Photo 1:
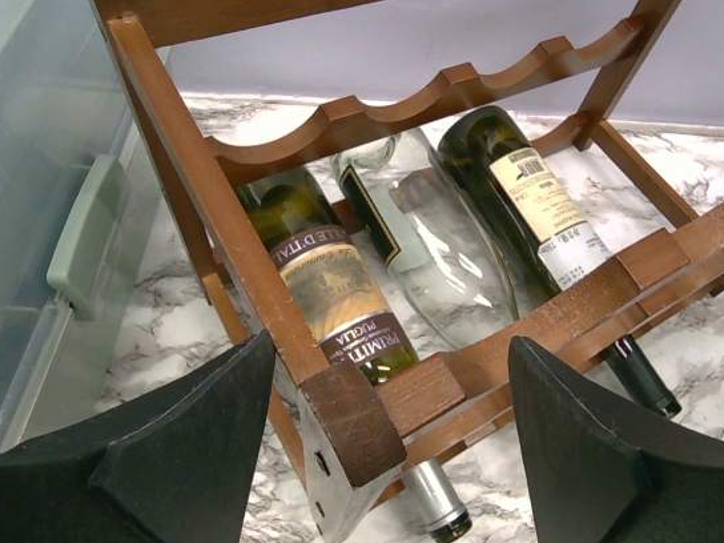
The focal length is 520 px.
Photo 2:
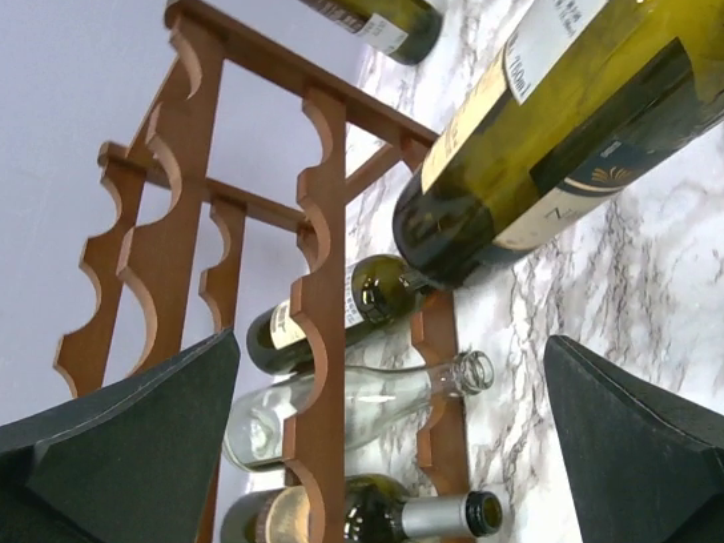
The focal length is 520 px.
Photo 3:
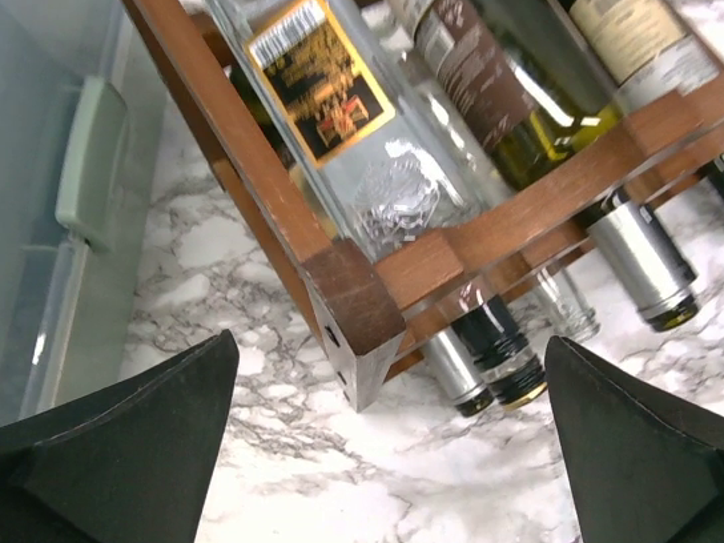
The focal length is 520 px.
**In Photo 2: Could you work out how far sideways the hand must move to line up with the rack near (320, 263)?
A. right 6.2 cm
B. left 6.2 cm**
B

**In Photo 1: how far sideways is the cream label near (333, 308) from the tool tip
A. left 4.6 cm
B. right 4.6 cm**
A

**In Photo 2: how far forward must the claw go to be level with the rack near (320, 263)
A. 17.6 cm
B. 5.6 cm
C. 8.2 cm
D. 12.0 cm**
A

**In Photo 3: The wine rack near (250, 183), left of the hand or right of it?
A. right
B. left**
B

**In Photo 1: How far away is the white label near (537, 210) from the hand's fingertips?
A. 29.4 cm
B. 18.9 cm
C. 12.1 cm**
A

